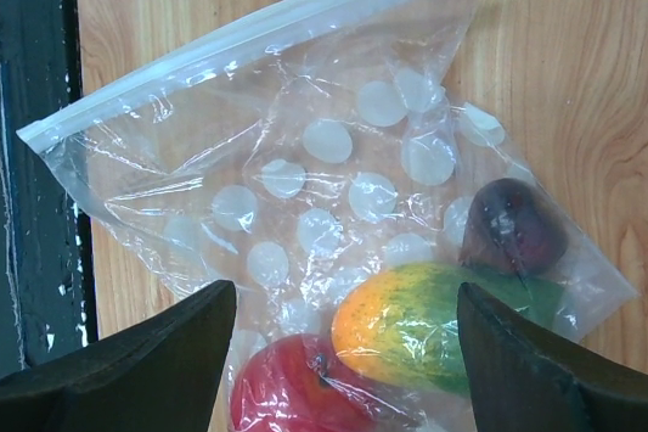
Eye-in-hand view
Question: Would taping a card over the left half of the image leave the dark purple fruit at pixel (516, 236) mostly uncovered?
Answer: yes

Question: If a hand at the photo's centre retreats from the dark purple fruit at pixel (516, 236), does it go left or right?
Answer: left

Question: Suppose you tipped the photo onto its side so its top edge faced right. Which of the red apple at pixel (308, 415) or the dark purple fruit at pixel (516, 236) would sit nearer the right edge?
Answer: the dark purple fruit

